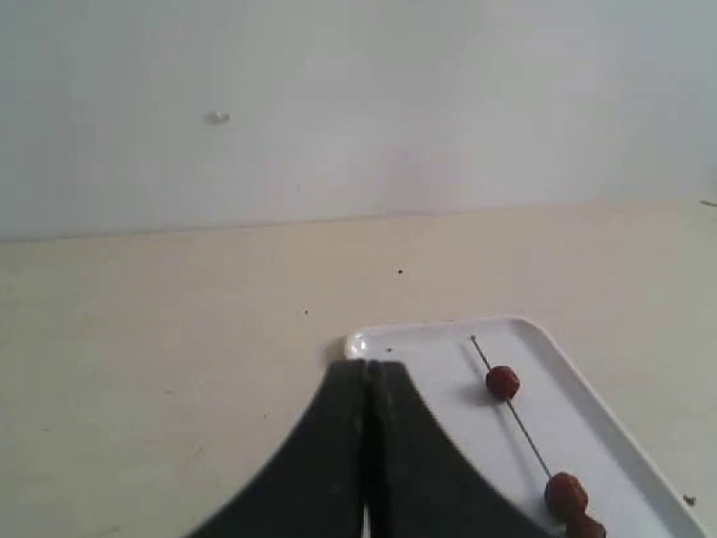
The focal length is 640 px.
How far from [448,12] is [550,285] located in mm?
301

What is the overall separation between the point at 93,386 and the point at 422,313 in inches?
11.33

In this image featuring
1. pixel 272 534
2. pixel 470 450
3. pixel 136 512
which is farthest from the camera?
pixel 470 450

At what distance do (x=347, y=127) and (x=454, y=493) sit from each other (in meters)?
0.61

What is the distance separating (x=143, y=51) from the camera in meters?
0.55

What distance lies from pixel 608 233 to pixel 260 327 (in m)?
0.47

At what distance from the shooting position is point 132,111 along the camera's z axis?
58.2cm

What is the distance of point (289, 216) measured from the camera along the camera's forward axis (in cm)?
70.9

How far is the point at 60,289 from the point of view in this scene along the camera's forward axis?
1.870ft

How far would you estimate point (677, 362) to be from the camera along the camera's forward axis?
594 mm

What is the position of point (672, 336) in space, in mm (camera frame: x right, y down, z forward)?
(306, 66, 626)

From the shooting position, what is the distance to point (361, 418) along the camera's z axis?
0.10 m

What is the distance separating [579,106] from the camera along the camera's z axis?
755mm

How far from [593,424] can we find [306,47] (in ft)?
1.37

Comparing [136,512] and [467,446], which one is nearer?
[136,512]

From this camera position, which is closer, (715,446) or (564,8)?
(715,446)

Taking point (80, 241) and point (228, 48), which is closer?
point (228, 48)

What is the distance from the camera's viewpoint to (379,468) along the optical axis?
3.55 inches

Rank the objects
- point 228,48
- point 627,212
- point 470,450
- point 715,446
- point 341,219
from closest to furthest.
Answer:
1. point 470,450
2. point 715,446
3. point 228,48
4. point 341,219
5. point 627,212

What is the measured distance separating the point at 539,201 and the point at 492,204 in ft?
0.23

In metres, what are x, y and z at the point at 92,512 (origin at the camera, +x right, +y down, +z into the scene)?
(-0.160, 0.146, 0.396)

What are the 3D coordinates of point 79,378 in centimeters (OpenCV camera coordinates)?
(-20.7, 8.1, 48.4)

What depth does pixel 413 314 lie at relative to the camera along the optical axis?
60.3 cm
